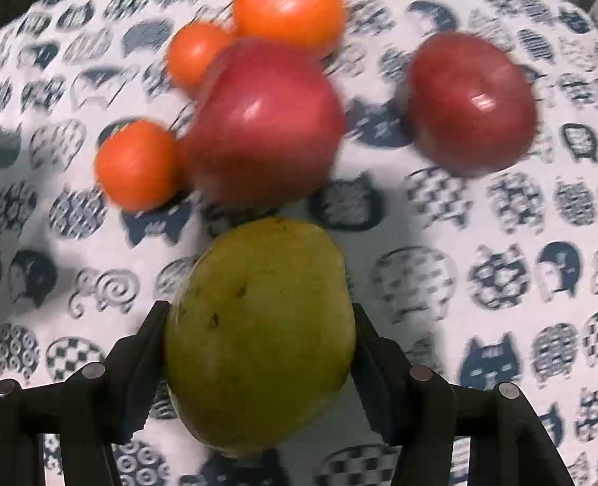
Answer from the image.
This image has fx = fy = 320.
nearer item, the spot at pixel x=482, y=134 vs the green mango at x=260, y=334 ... the green mango at x=260, y=334
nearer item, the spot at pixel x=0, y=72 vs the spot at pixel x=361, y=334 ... the spot at pixel x=361, y=334
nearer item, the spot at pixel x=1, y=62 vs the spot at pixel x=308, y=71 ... the spot at pixel x=308, y=71
